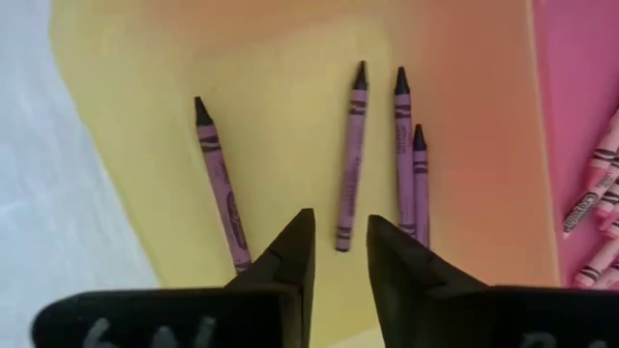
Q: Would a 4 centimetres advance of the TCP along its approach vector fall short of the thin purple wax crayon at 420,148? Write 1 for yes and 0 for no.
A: 1
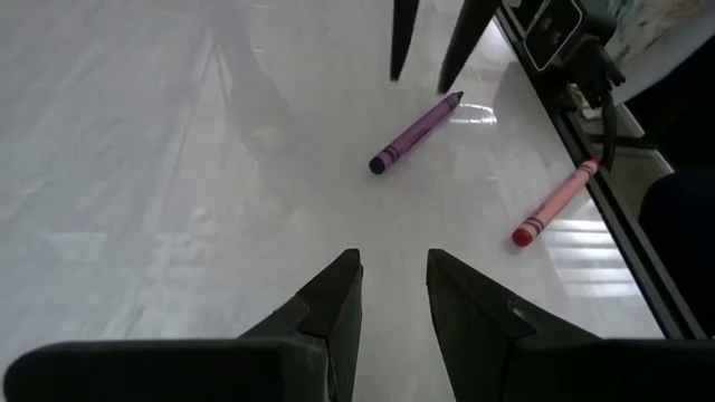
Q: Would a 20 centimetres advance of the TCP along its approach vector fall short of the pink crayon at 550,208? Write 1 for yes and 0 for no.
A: 0
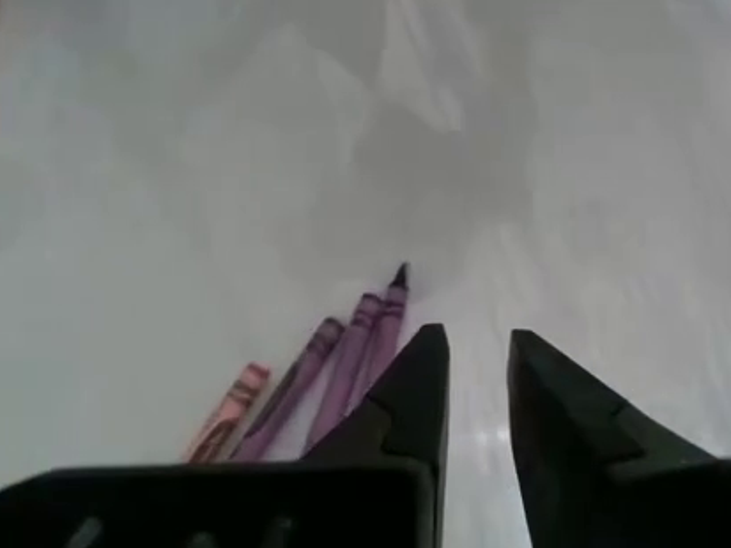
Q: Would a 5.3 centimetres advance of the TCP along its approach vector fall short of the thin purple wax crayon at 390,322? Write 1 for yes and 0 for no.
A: 1
